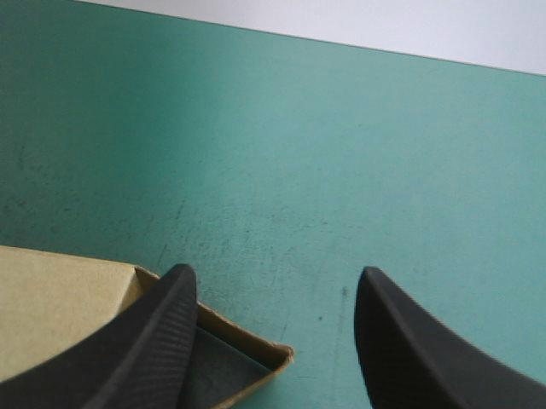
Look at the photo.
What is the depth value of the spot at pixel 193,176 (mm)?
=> 487 millimetres
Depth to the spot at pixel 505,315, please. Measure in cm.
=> 43 centimetres
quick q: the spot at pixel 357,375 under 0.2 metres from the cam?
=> no
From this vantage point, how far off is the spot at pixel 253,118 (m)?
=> 0.53 metres
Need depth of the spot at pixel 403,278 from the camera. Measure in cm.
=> 44 centimetres
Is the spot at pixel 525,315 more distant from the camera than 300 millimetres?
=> yes
